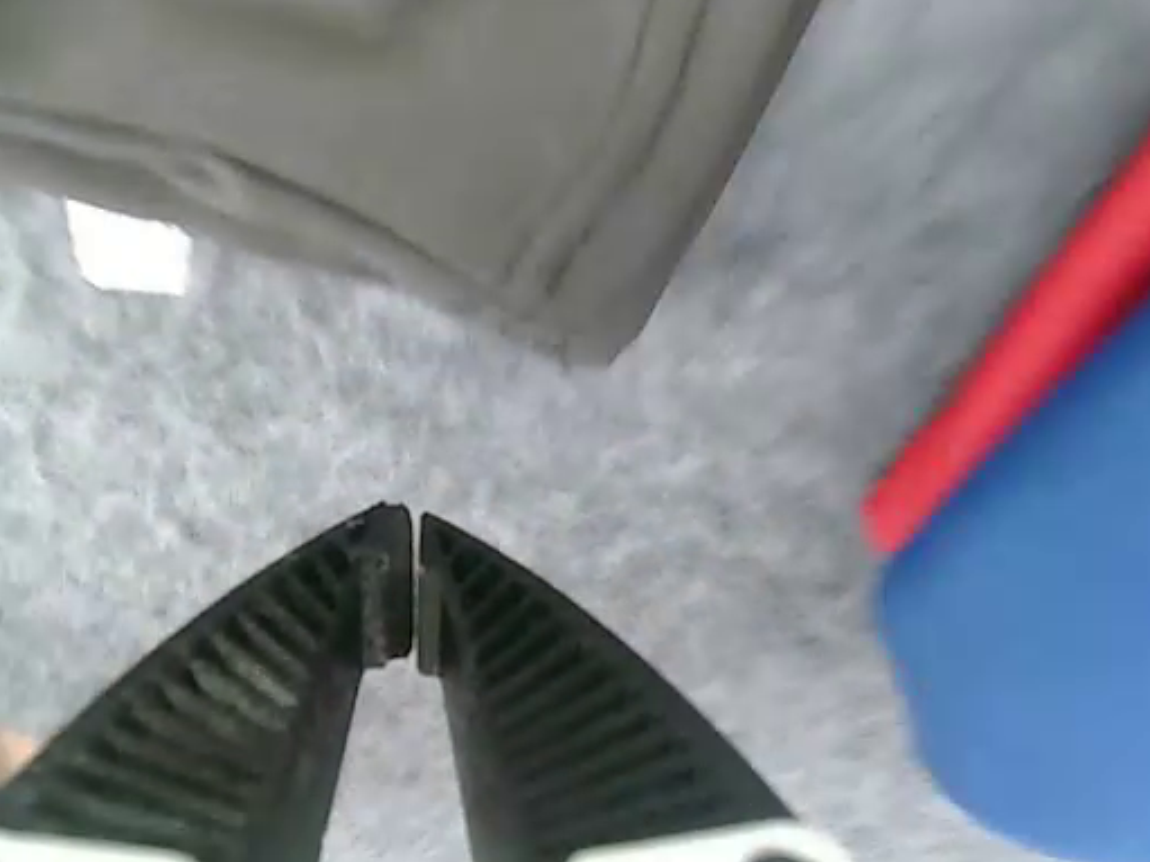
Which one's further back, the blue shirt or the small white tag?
That's the small white tag.
